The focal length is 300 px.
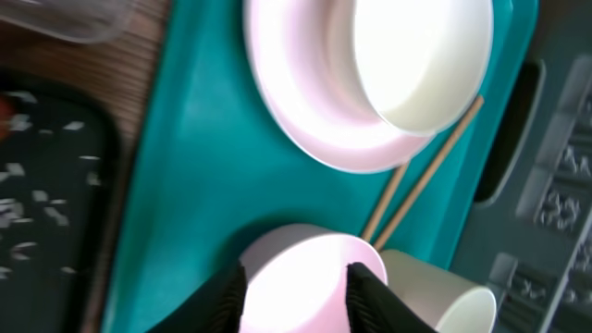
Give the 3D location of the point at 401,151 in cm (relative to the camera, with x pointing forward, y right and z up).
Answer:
(23.6, 8.3, 1.3)

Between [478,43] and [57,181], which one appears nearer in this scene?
[57,181]

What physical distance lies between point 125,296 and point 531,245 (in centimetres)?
32.1

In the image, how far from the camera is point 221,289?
71mm

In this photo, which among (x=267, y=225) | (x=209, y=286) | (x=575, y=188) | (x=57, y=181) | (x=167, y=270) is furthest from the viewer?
(x=575, y=188)

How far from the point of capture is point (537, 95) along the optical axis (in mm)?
283

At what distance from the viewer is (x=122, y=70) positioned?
15.9 cm

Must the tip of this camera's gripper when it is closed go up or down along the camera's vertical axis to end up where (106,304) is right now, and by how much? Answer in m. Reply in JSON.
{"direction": "down", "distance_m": 0.045}

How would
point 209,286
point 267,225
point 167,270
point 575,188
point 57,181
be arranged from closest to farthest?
point 209,286 → point 57,181 → point 167,270 → point 267,225 → point 575,188

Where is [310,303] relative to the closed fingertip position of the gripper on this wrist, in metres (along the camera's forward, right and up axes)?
(0.151, 0.012, -0.079)

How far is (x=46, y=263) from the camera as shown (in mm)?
160

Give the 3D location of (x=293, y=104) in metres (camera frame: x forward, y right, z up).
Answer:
(0.196, -0.002, 0.041)

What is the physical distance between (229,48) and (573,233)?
301mm

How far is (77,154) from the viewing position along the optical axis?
156mm

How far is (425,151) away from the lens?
0.274m

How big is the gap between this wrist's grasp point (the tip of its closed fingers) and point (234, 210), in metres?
0.115

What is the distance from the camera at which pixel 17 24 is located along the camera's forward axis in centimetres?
12.9

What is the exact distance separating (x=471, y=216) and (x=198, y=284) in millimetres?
269

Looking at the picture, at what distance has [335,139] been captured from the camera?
0.217 m

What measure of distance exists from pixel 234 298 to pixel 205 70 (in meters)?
0.136

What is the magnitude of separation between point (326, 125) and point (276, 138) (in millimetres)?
38

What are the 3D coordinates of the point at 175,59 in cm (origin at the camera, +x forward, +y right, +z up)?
(15.9, -6.5, 5.7)

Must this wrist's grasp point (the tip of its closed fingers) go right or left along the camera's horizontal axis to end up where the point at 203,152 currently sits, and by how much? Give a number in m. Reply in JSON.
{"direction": "left", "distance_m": 0.056}

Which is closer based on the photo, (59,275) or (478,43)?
(59,275)

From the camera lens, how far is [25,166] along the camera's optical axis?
0.147 metres

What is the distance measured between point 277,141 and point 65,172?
0.120 meters

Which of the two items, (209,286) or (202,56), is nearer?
(209,286)
